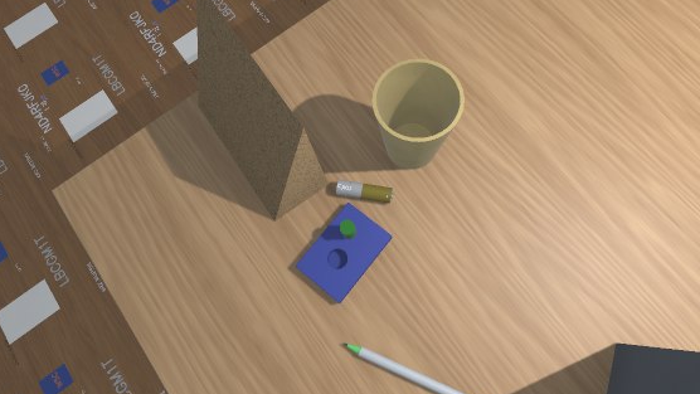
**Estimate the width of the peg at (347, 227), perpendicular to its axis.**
1.3 cm

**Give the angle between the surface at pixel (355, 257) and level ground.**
0°

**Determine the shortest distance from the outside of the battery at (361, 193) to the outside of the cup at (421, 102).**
2.3 cm

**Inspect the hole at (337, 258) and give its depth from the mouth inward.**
0.9 cm

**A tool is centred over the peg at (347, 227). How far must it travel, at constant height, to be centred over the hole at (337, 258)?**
2.6 cm

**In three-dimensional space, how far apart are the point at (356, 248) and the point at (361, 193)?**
5.0 cm

